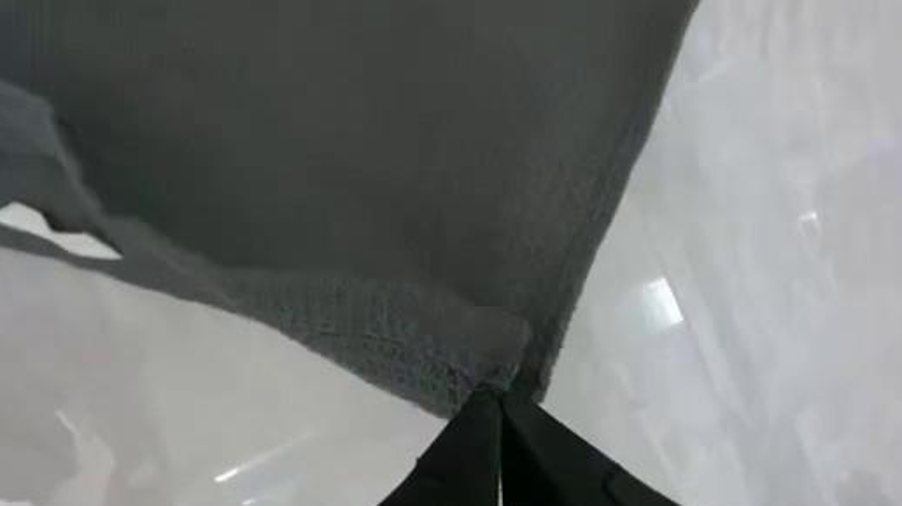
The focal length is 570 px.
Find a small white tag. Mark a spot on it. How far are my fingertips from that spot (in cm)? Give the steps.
Where the fingertips would meet: pixel (503, 412), depth ≈ 10.9 cm
Small white tag: pixel (16, 216), depth ≈ 26.1 cm
Forward = object depth - fingertip depth = 26.1 - 10.9 = 15.2 cm
Right of the fingertips ≈ -21.1 cm
Down from the fingertips ≈ -6.5 cm
Distance = √(forward² + right² + down²) = √(15.2² + (-21.1)² + (-6.5)²) = 26.8 cm
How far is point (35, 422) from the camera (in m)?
0.318
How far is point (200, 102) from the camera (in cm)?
23.9
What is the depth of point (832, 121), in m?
0.228
